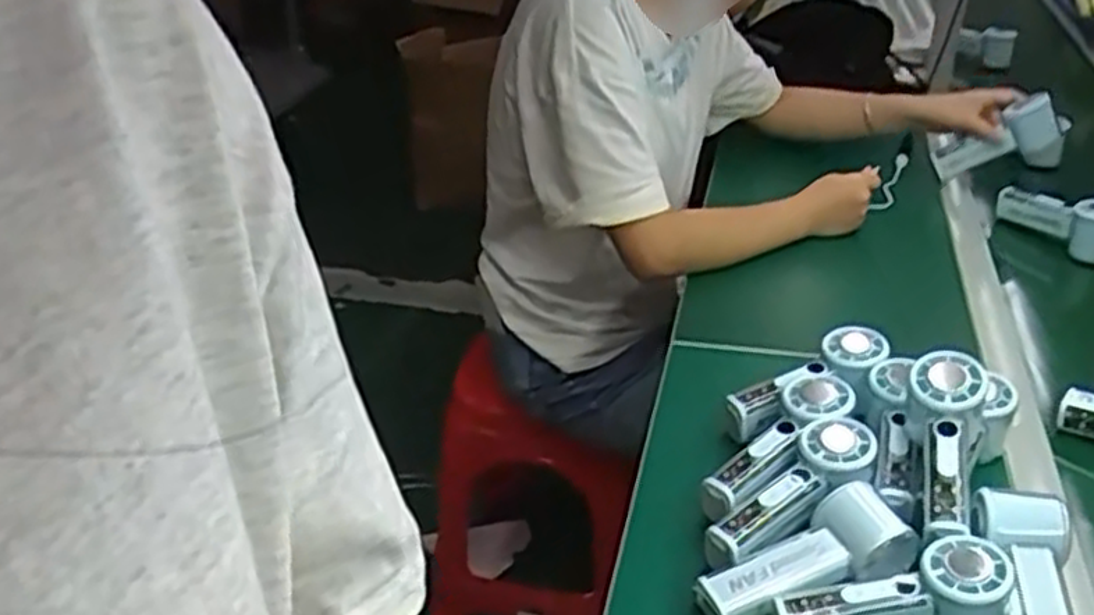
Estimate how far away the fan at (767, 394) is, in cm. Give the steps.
Opposite edges: (728, 428), (882, 334)
Physical size ≈ 15.5 cm
Apparent size = √((882 − 728)² + (428 − 334)²) = 180 px
Focal length ≈ 990 px
Distance from the camera = focal length × physical size / apparent size = 990 × 15.5 / 180 = 85.2 cm
